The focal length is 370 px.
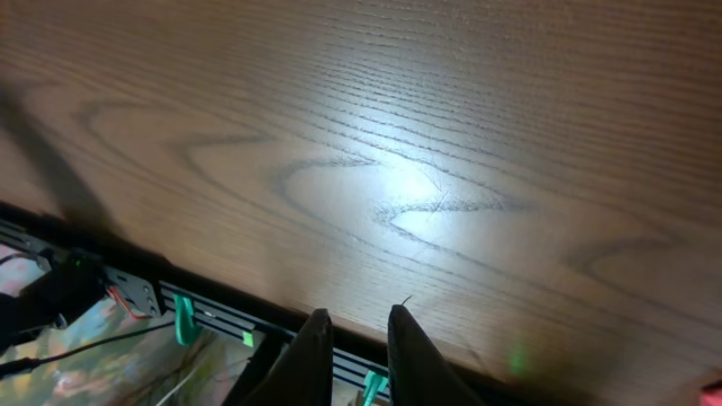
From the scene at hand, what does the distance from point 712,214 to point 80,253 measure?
0.590 metres

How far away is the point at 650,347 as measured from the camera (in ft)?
0.893

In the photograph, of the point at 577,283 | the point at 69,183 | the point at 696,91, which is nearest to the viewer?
the point at 696,91

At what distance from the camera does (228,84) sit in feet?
0.904

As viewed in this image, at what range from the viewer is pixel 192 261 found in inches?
16.21

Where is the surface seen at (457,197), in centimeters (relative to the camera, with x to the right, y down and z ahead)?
(7.1, -0.2, 26.1)

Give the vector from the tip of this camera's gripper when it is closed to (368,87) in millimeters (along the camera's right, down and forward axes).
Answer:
(7, -110, 146)

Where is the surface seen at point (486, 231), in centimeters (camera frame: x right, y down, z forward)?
(9.5, 2.2, 26.8)

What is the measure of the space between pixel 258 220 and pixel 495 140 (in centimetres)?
21.8

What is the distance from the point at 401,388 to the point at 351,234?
0.249 m

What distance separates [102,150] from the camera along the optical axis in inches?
14.35

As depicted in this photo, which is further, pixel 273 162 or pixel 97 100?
pixel 97 100

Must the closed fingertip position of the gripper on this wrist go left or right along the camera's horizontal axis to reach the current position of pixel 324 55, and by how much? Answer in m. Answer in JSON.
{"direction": "left", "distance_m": 0.022}

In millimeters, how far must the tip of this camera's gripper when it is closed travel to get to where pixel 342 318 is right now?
294

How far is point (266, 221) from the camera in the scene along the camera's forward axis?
0.339m

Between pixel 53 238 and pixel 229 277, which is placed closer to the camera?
pixel 229 277

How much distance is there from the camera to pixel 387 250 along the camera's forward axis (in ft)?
1.011

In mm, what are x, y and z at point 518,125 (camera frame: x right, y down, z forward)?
(98, -46, 222)

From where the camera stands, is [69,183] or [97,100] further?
[69,183]

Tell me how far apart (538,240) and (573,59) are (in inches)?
4.80

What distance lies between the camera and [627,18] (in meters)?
0.179

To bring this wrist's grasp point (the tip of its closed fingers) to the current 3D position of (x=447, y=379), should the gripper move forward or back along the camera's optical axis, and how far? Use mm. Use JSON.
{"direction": "back", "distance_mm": 32}

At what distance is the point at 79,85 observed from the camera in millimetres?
328

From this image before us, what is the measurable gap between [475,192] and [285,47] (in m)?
0.163

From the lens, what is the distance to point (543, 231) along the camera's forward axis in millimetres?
253

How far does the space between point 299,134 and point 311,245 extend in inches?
4.21

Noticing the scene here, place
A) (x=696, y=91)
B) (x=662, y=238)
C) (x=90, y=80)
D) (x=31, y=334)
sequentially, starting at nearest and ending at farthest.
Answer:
(x=696, y=91) < (x=662, y=238) < (x=90, y=80) < (x=31, y=334)
